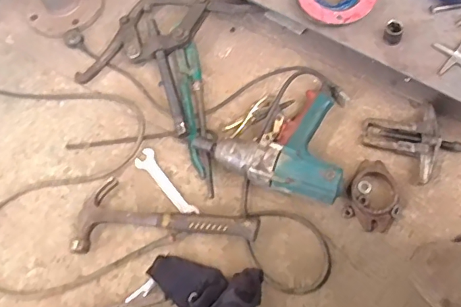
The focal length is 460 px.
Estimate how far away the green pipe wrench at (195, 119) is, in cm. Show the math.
Edge pixels: (184, 46), (209, 197)
Physical size across the view ~ 30.4 cm
Apparent size = sqrt((209 - 184)**2 + (197 - 46)**2) = 153 px
Depth = focal length * physical size / apparent size = 460 * 30.4 / 153 = 91.4 cm
